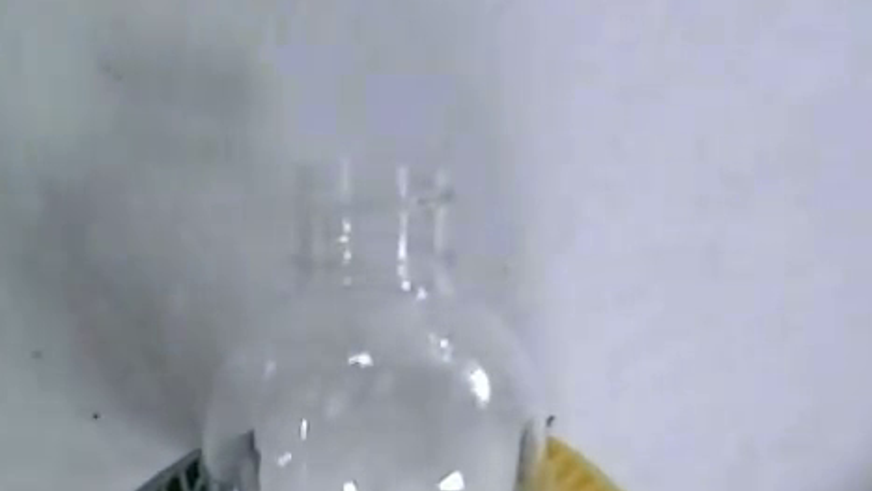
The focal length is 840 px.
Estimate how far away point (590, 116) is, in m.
0.129
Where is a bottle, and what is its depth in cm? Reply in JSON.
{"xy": [370, 437], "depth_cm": 13.4}
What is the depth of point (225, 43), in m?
0.116
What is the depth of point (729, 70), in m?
0.133
